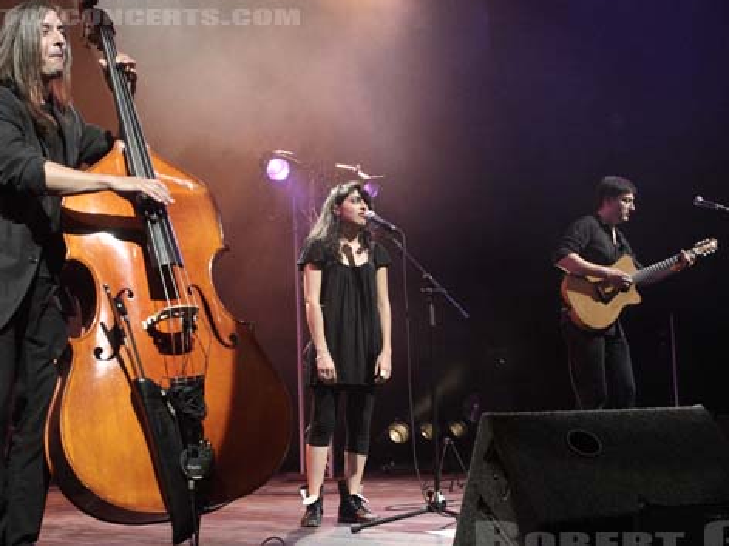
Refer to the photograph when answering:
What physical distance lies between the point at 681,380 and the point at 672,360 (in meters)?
0.44

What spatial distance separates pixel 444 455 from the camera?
692 centimetres

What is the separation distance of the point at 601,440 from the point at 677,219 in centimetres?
533

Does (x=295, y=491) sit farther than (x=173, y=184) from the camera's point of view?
Yes

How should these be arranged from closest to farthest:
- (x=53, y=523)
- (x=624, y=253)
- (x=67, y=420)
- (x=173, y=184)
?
(x=67, y=420), (x=173, y=184), (x=53, y=523), (x=624, y=253)

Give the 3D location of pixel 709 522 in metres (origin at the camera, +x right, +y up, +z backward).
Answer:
(0.80, -0.58, -2.21)

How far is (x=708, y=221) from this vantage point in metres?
7.27

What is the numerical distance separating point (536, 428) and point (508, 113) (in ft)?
18.0

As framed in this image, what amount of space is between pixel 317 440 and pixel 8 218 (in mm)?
1963

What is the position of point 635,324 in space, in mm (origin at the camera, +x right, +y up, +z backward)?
(2108, -403, -7437)

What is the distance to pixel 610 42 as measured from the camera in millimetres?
7255

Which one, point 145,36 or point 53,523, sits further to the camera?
point 145,36

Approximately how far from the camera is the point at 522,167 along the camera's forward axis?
24.9 ft

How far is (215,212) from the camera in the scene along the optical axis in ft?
9.77

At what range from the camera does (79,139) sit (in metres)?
2.99

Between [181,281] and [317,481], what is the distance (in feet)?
5.82

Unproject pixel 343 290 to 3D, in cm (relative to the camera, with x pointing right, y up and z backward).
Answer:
(-9, -8, -434)

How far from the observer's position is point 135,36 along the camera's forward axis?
264 inches

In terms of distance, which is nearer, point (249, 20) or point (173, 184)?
point (173, 184)

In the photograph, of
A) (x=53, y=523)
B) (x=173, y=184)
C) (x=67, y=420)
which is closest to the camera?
(x=67, y=420)

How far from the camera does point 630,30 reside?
719cm

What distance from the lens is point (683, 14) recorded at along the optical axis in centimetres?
705

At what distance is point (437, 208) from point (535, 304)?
3.65ft
